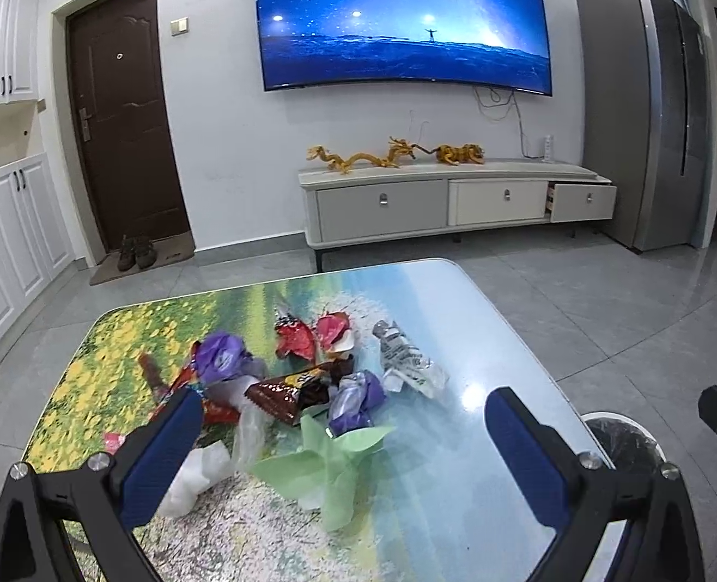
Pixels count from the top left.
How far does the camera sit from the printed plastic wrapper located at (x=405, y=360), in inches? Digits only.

10.5

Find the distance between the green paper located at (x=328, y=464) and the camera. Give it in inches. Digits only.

7.4

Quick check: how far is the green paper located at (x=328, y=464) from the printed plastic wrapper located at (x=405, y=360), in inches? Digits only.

4.3

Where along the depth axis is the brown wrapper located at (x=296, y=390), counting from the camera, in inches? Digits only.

9.9

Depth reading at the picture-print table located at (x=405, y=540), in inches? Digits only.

6.9

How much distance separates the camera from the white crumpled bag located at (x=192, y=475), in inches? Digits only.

7.6

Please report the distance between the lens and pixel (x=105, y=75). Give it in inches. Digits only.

55.7

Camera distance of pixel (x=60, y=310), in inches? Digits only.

54.2

